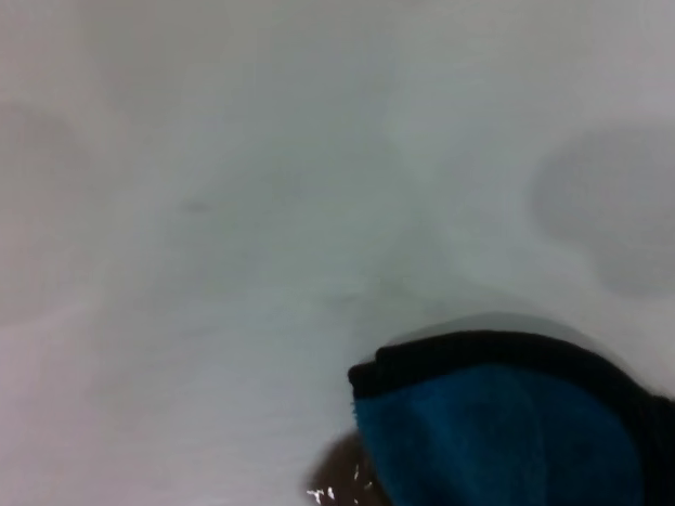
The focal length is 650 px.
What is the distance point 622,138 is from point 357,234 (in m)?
0.09

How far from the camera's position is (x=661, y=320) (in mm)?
205

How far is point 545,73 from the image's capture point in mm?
208

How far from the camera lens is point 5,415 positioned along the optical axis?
20.8 centimetres

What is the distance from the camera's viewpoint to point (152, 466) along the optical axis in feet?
0.70

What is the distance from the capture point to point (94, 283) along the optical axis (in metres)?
0.21

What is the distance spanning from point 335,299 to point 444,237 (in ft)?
0.13

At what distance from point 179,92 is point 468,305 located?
0.367ft

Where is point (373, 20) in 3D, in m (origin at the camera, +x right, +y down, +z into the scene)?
(0.011, -0.072, 0.205)

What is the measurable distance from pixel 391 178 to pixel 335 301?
4.4cm

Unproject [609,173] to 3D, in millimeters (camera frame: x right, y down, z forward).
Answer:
(85, -25, 205)

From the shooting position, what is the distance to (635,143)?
205 mm

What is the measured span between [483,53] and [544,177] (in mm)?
44

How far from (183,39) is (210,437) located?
12.6cm

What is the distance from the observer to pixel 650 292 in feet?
0.67

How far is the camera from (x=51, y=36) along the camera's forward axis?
20.5 centimetres

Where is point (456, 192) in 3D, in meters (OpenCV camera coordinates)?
(0.038, -0.019, 0.209)

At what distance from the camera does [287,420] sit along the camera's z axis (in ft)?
0.70
